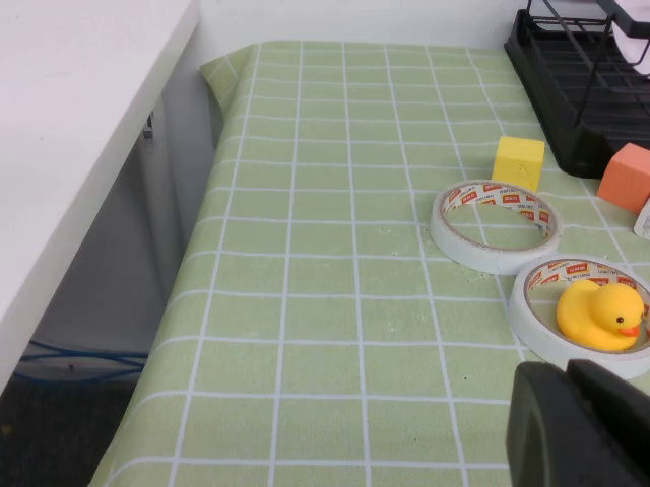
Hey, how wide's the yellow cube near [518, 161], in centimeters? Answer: about 3.6 centimeters
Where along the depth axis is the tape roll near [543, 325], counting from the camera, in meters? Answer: about 0.369 meters
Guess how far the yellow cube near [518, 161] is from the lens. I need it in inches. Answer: about 18.7 inches
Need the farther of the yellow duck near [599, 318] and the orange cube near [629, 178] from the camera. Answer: the orange cube
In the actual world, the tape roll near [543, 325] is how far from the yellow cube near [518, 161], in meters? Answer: about 0.157 meters
